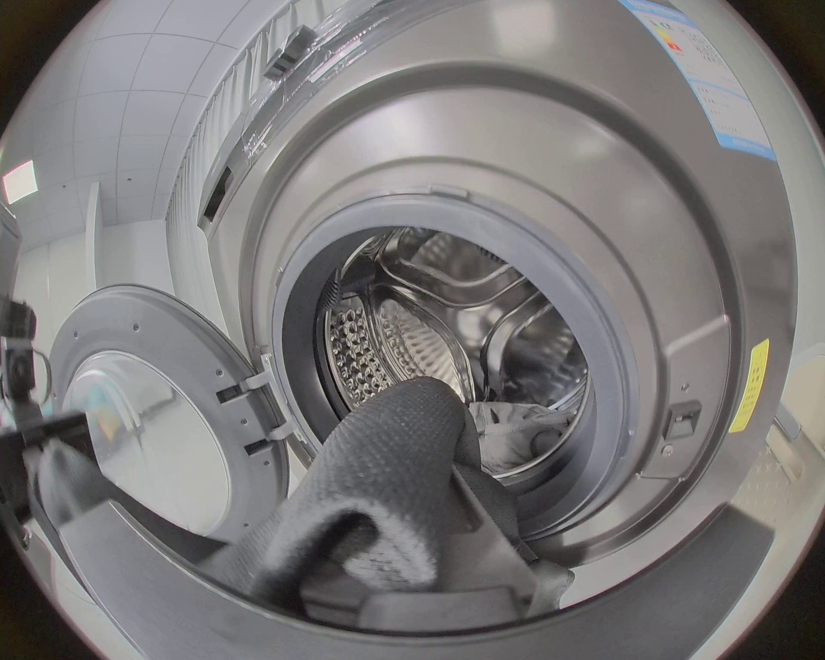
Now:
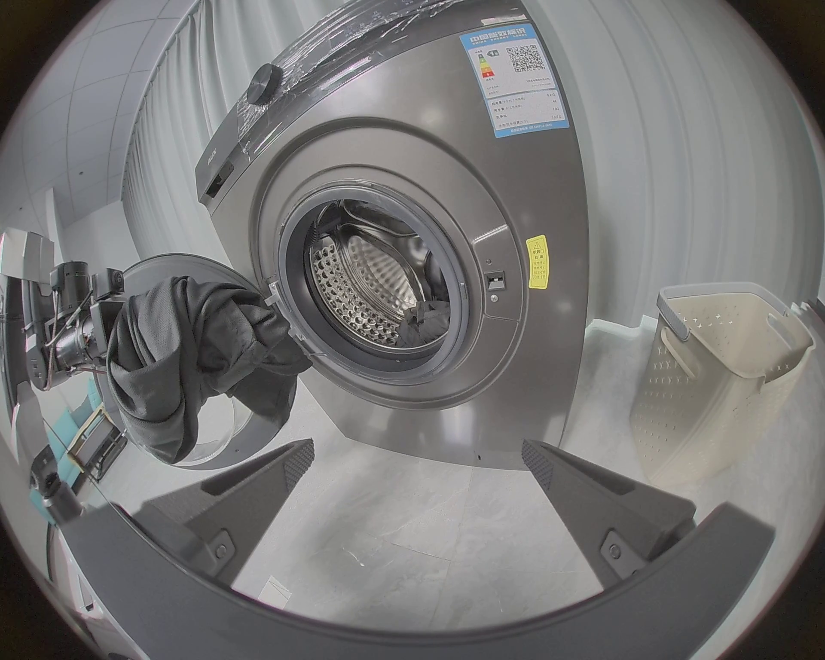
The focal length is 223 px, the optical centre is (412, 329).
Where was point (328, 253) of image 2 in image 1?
[353, 317]
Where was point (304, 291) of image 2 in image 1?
[312, 378]
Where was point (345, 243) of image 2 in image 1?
[376, 307]
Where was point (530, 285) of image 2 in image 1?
[730, 428]
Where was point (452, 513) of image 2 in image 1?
out of view
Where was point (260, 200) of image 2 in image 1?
[257, 226]
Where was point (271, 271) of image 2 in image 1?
[267, 337]
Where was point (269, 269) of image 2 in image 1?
[265, 332]
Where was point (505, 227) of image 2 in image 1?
[725, 320]
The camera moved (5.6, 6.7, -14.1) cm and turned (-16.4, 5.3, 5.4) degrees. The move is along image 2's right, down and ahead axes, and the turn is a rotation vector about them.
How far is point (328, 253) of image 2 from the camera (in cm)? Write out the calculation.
Same point in image 1: (353, 317)
Lens distortion: small
Without the rotation = (353, 317) rotated by (16.4, -5.3, -5.4) degrees = (322, 256)
Parallax in x = 322 - 328 = -6 px, too small to triangulate
Depth ≈ 58.0 cm
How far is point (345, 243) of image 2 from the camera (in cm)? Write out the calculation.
Same point in image 1: (376, 307)
Lens distortion: small
Without the rotation = (376, 307) rotated by (16.4, -5.3, -5.4) degrees = (346, 243)
Parallax in x = 346 - 345 = 1 px, too small to triangulate
Depth ≈ 61.5 cm
